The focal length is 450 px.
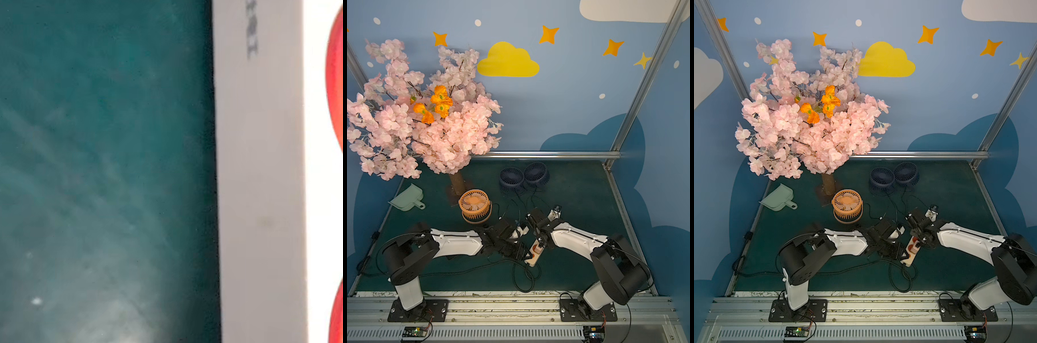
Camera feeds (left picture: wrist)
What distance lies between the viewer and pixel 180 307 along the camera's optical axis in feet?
0.312

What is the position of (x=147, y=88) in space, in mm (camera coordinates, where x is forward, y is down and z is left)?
(96, -14, 3)

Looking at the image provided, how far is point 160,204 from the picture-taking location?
9.5cm

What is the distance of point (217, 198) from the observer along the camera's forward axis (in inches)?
3.94

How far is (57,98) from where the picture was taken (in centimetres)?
9.0

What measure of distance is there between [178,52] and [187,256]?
0.038 metres

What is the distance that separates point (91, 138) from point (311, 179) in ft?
0.131

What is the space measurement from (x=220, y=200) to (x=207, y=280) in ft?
0.056

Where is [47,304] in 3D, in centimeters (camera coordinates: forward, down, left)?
(8.6, 2.2, 2.1)

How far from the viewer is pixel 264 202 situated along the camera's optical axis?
0.083 meters

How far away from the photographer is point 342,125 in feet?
0.251

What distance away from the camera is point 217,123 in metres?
0.095

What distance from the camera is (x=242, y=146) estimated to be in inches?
3.50

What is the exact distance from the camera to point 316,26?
0.257 feet

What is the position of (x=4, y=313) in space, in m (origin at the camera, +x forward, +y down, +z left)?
(0.084, 0.023, 0.026)

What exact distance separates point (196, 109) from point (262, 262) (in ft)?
0.110

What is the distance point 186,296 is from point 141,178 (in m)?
0.024

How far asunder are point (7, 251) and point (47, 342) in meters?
0.016
